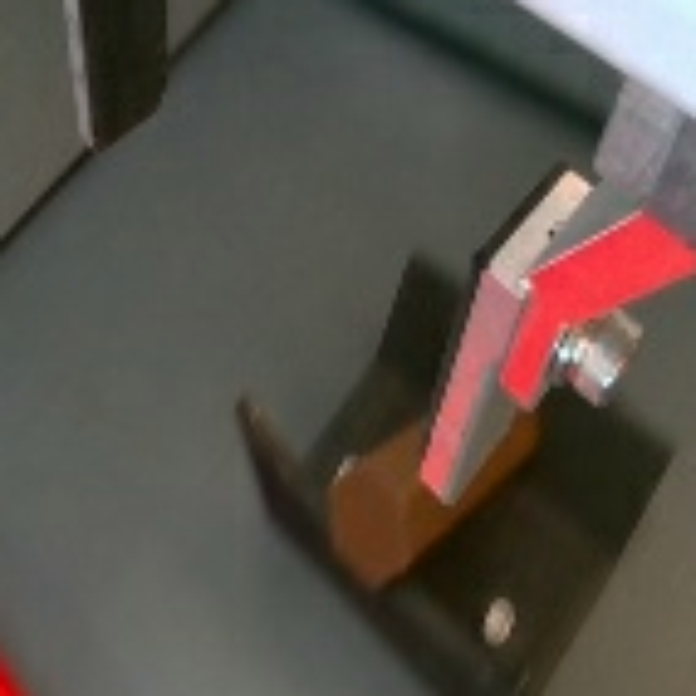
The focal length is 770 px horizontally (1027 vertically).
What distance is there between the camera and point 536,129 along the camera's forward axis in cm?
42.5

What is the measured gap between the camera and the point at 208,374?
376 mm

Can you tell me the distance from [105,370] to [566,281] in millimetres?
319

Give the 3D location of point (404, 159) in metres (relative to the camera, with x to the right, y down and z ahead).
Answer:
(0.028, -0.075, 0.424)

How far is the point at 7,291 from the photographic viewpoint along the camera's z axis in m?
0.410

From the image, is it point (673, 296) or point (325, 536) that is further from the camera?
point (673, 296)

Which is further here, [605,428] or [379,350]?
[379,350]

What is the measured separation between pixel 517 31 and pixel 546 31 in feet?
0.050

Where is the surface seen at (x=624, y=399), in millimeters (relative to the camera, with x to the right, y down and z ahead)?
(117, 17, 353)

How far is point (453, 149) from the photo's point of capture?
424 mm

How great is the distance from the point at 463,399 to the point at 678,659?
23.0 centimetres

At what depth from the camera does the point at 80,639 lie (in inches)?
12.66

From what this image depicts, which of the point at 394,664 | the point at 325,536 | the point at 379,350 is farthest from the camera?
the point at 379,350

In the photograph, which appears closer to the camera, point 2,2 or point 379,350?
point 379,350

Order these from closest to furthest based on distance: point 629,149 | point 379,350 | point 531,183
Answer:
1. point 629,149
2. point 379,350
3. point 531,183

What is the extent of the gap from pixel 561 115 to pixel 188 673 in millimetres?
285

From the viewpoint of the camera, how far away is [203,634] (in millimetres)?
319

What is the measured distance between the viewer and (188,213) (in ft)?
1.383

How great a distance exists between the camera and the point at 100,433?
0.366 meters

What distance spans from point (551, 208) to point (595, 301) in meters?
0.015

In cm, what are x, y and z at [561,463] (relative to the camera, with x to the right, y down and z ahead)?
(8.4, 3.5, 32.3)

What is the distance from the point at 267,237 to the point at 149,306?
0.223 feet

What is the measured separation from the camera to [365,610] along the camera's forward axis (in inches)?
12.09
